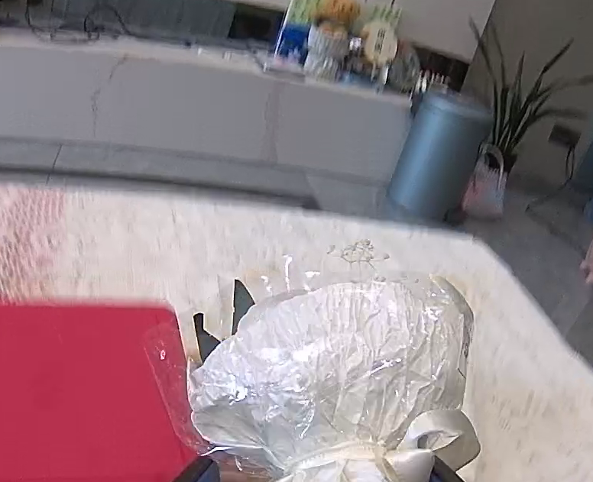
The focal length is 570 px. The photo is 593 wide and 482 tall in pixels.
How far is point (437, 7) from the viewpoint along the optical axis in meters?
1.878

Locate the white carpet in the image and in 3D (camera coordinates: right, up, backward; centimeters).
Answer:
[535,374], at (22.8, -12.3, -50.1)

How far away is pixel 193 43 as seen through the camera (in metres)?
1.784

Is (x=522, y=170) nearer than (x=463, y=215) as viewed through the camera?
No

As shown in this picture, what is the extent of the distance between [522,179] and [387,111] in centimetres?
89.3

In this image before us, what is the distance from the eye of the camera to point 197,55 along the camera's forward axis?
1.670 meters

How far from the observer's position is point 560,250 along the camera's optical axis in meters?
1.908

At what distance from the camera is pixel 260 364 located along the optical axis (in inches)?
5.21

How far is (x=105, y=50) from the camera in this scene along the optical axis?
153.5 centimetres

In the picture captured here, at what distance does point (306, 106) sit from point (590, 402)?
1398mm

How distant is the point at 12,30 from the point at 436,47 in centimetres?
143.1

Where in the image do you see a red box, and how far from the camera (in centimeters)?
(46, 405), 19.8 centimeters

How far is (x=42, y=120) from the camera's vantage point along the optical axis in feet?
5.112

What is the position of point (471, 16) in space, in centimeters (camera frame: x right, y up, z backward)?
(61.9, 84.4, -191.6)

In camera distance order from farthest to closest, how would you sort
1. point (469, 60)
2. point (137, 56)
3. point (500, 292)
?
point (469, 60)
point (137, 56)
point (500, 292)

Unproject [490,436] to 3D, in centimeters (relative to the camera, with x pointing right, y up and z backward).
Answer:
(15.4, -15.1, -41.2)

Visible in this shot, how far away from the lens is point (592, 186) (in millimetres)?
2426

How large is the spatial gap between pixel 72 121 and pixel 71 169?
0.637ft

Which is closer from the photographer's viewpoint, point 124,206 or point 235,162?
point 124,206
